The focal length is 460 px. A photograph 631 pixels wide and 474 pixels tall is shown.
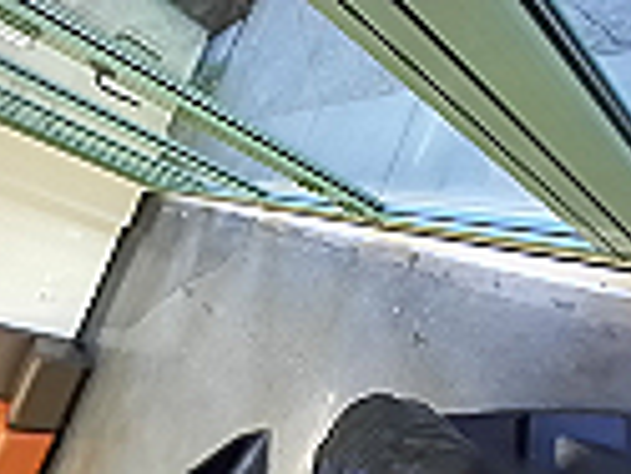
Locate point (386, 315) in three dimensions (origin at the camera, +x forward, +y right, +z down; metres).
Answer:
(1.581, 0.248, 0.274)

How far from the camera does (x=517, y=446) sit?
82.6cm

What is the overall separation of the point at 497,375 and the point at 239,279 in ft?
5.236

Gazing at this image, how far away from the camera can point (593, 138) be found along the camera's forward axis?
609 mm

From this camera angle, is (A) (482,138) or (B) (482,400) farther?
(B) (482,400)

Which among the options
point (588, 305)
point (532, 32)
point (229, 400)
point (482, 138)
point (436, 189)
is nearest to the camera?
point (532, 32)

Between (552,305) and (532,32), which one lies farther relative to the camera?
(552,305)

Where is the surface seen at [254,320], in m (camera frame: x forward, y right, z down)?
(2.229, -0.287, 0.402)

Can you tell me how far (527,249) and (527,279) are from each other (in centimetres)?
8.4

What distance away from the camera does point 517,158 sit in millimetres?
733

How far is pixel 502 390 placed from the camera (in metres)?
1.153

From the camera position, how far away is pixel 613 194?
0.740 m

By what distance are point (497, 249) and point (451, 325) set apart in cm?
26.7

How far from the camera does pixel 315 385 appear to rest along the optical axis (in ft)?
5.661

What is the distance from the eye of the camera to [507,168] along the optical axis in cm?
75.8

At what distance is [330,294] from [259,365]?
1.623 feet

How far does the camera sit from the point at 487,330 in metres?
1.256

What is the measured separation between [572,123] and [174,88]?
0.985m

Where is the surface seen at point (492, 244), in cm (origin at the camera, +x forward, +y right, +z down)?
(132.5, 52.7, 2.3)

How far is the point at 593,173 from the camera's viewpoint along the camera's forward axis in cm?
70.1

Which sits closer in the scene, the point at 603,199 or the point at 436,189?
the point at 603,199

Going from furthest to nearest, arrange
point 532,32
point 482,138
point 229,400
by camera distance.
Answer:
point 229,400, point 482,138, point 532,32

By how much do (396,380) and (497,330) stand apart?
14.77 inches
